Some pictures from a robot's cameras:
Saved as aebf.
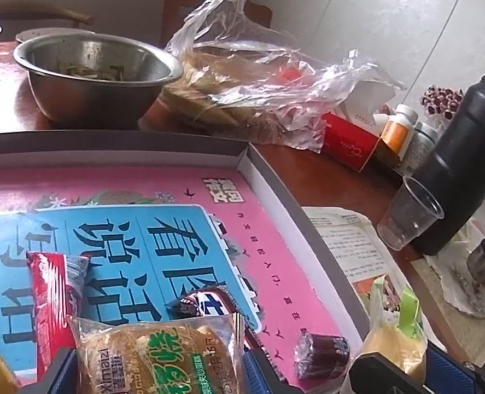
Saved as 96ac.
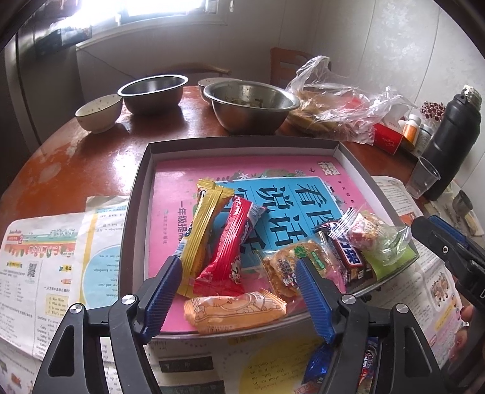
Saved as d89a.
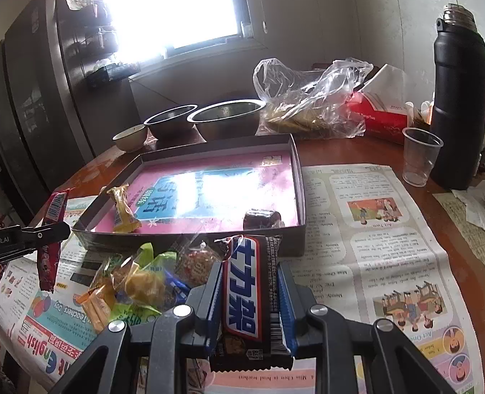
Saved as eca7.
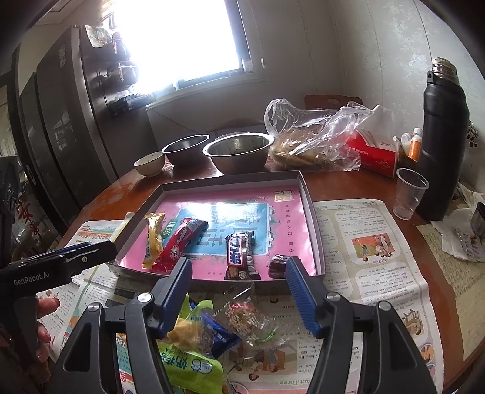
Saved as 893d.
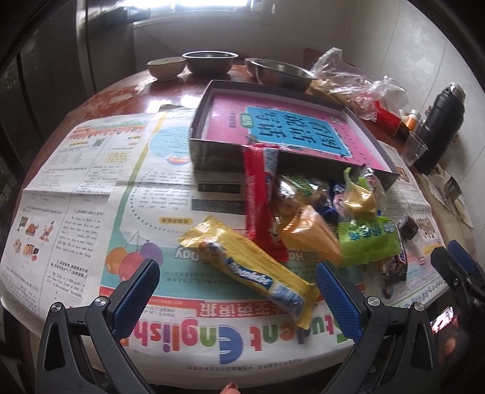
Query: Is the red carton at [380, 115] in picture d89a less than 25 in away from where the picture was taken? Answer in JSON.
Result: {"estimate": true}
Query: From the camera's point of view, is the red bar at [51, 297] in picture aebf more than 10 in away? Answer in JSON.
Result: {"estimate": false}
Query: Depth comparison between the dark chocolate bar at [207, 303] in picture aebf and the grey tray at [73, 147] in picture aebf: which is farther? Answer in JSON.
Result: {"estimate": "grey tray"}
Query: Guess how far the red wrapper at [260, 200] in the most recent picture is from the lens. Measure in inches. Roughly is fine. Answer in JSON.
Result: {"estimate_in": 6}
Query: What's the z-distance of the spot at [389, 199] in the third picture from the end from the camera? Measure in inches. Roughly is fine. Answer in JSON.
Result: {"estimate_in": 9}
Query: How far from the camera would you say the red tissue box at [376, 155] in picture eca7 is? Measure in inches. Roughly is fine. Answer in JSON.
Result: {"estimate_in": 13}
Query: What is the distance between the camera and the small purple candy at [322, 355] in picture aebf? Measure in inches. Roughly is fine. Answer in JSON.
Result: {"estimate_in": 7}
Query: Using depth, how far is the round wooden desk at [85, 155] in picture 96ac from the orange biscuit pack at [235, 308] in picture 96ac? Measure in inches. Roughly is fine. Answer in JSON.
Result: {"estimate_in": 14}
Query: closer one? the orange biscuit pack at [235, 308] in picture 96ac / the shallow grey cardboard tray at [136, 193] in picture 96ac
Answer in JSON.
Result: {"estimate": "orange biscuit pack"}
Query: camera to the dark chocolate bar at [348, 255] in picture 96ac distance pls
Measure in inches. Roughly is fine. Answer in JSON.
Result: {"estimate_in": 7}
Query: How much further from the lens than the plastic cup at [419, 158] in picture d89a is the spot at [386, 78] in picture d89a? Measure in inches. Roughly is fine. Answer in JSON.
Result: {"estimate_in": 4}
